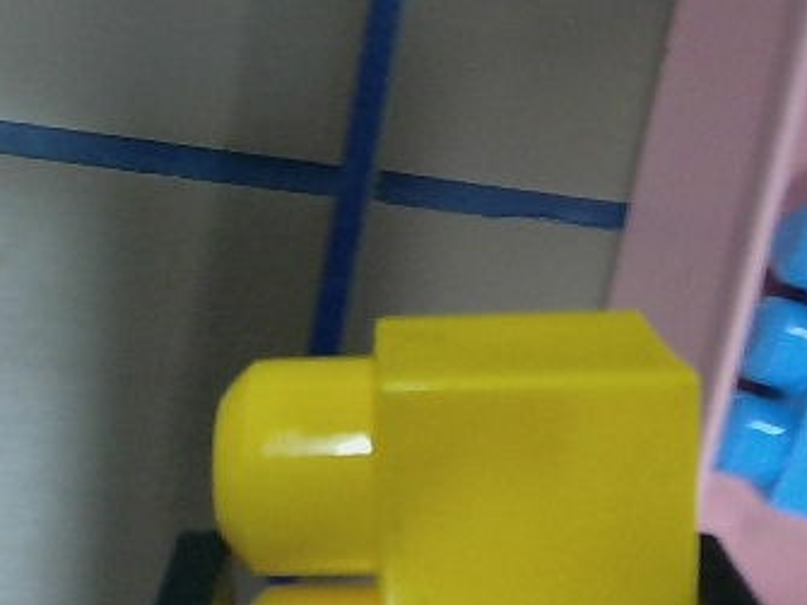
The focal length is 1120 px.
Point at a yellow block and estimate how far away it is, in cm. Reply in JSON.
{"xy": [514, 456], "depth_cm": 12.7}
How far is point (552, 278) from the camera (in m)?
0.349
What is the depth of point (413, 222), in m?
0.341
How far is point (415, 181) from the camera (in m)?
0.339
